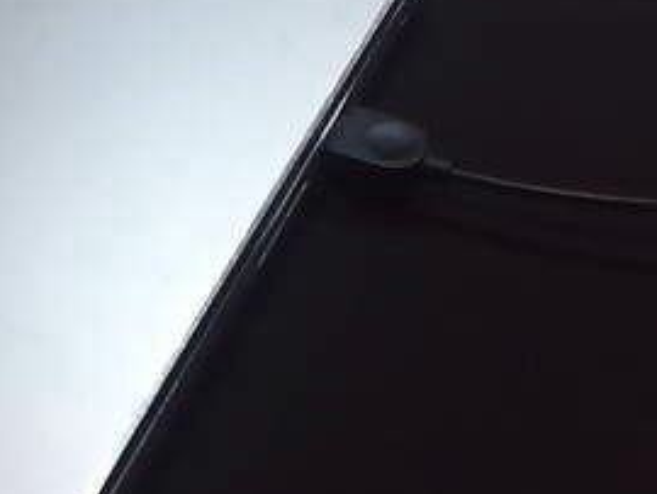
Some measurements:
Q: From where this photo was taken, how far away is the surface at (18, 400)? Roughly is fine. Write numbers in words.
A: eighteen centimetres
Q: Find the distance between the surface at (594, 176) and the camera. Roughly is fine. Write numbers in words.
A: twenty-four centimetres
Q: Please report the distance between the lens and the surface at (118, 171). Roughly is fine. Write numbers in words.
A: twenty-two centimetres
